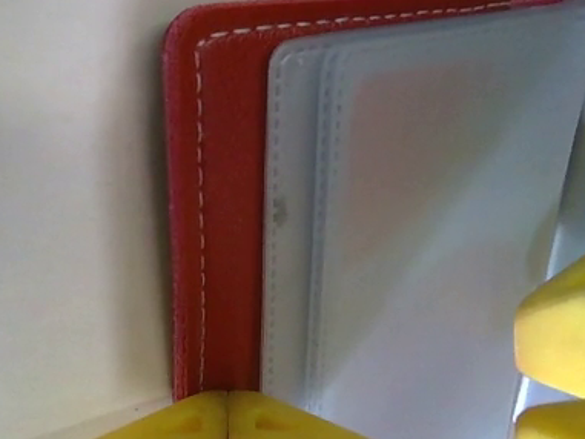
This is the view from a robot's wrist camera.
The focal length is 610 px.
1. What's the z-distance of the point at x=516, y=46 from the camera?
Approx. 100 mm
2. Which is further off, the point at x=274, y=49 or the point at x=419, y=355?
The point at x=419, y=355
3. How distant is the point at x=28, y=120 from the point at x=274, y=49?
Approx. 30 mm
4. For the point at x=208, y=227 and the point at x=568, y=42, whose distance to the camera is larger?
The point at x=568, y=42
